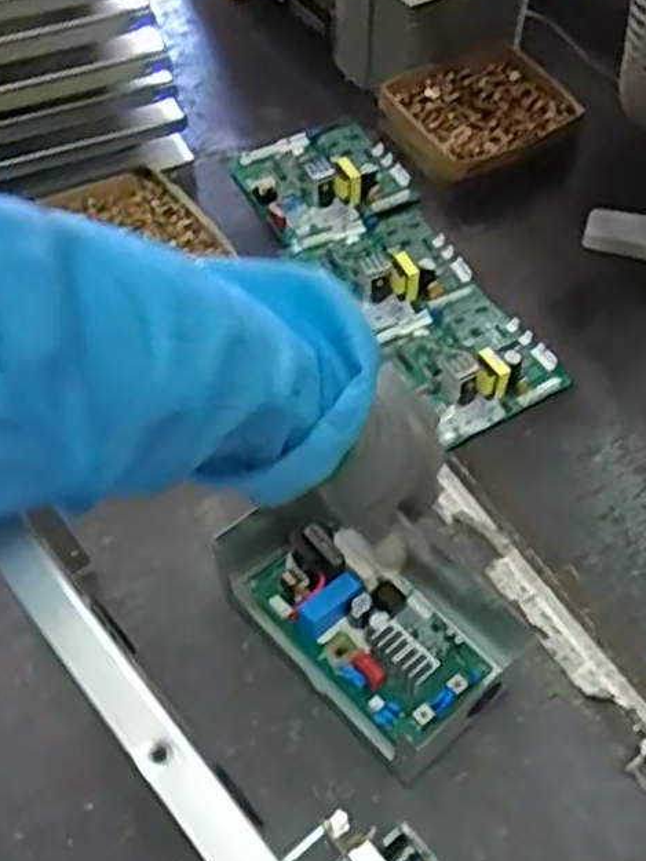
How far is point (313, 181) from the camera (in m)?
0.84
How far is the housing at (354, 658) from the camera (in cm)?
59.0
